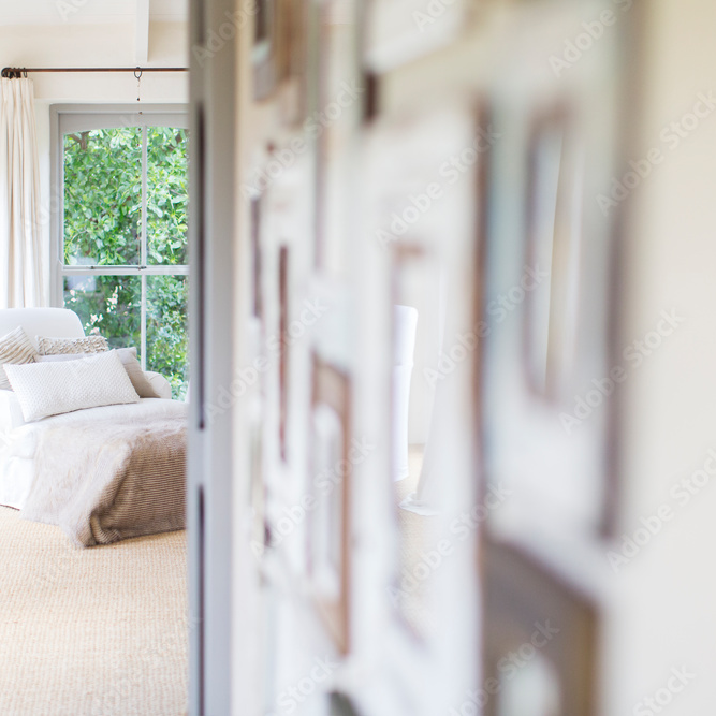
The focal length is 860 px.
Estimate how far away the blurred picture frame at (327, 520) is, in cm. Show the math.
Edge pixels: (331, 364), (327, 630)
True size ≈ 26.7 cm
Size in the image = sqrt((331 - 327)^2 + (630 - 364)^2) = 266 px
Depth = focal length * true size / size in the image = 860 * 26.7 / 266 = 86.3 cm
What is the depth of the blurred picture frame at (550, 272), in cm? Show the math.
Edge pixels: (554, 111), (548, 399)
True size ≈ 16.4 cm
Size in the image = sqrt((554 - 548)^2 + (399 - 111)^2) = 288 px
Depth = focal length * true size / size in the image = 860 * 16.4 / 288 = 49.0 cm
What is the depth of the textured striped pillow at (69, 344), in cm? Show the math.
Edge pixels: (38, 346), (108, 344)
True size ≈ 36.9 cm
Size in the image = sqrt((108 - 38)^2 + (346 - 344)^2) = 70 px
Depth = focal length * true size / size in the image = 860 * 36.9 / 70 = 453.3 cm
